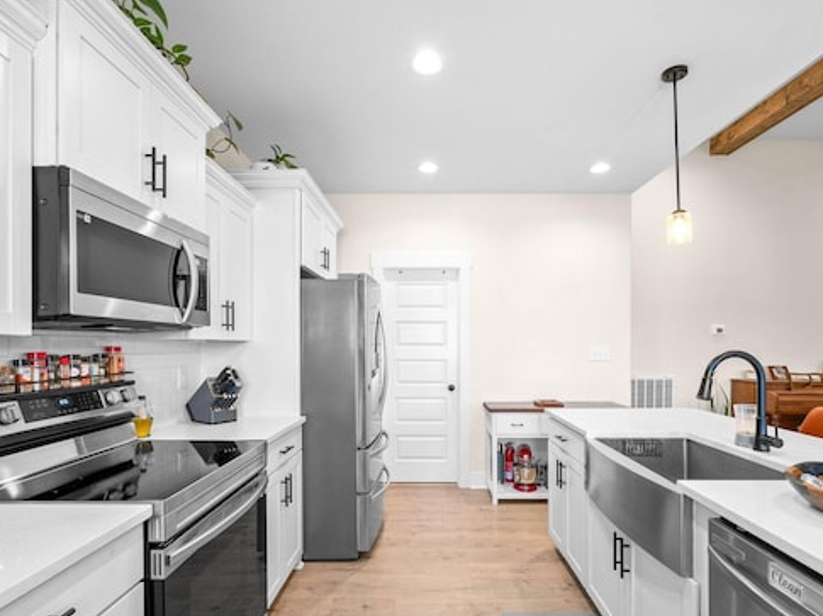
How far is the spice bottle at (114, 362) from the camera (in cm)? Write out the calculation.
Opposite edges: (113, 345), (116, 380)
Physical size ≈ 14.8 cm
Size in pixels = √((116 − 113)² + (380 − 345)²) = 35 px
Focal length ≈ 490 px
Depth = focal length × physical size ÷ size in pixels = 490 × 14.8 ÷ 35 = 207.2 cm
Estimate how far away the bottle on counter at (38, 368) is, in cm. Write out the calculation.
Opposite edges: (35, 350), (40, 390)
Physical size ≈ 13.4 cm
Size in pixels = √((40 − 35)² + (390 − 350)²) = 40 px
Depth = focal length × physical size ÷ size in pixels = 490 × 13.4 ÷ 40 = 164.2 cm
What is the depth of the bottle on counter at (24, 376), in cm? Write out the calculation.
Opposite edges: (21, 357), (26, 392)
Physical size ≈ 11.3 cm
Size in pixels = √((26 − 21)² + (392 − 357)²) = 35 px
Depth = focal length × physical size ÷ size in pixels = 490 × 11.3 ÷ 35 = 158.2 cm
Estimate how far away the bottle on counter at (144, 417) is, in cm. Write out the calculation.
Opposite edges: (144, 395), (139, 438)
Physical size ≈ 19.6 cm
Size in pixels = √((144 − 139)² + (438 − 395)²) = 43 px
Depth = focal length × physical size ÷ size in pixels = 490 × 19.6 ÷ 43 = 223.3 cm
